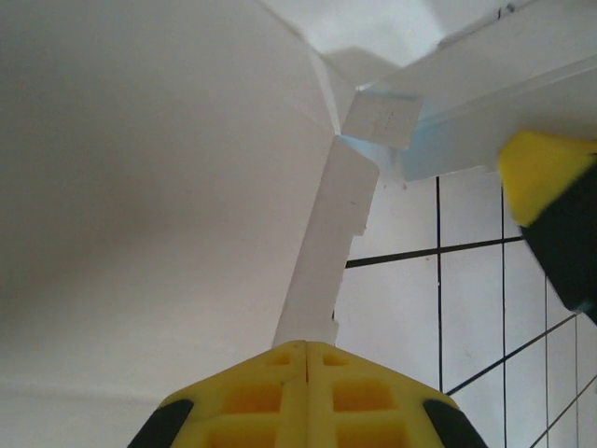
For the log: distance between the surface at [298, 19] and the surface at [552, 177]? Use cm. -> 12.2
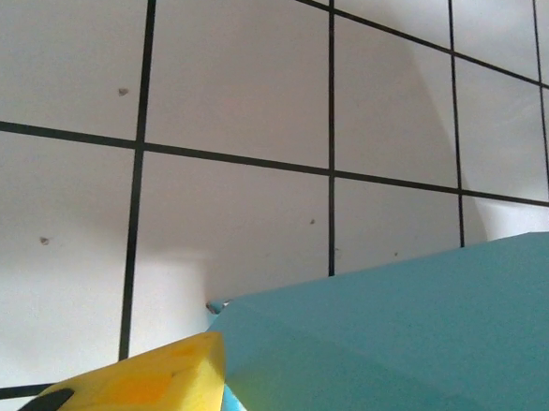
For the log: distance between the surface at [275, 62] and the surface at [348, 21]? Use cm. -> 6.2
